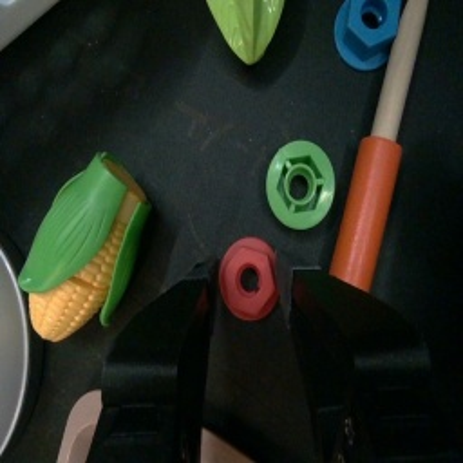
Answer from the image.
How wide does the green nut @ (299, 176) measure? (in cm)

3 cm

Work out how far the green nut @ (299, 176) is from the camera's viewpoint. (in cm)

15 cm

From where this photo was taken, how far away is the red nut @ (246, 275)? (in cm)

15 cm

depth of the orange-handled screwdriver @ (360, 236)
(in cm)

13 cm

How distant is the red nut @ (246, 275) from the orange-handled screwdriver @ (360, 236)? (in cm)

6 cm

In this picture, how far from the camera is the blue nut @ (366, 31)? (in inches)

5 in

